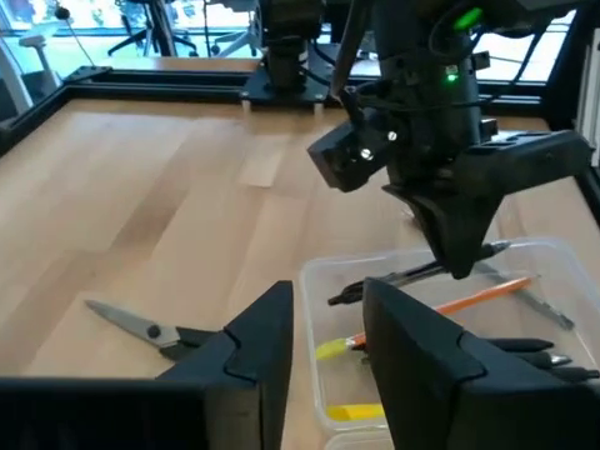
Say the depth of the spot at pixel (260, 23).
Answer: approx. 52.9 cm
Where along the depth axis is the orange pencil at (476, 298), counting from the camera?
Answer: approx. 33.9 cm
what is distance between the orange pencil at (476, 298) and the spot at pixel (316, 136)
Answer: approx. 30.2 cm
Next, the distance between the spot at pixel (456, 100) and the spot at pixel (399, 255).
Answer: approx. 17.5 cm
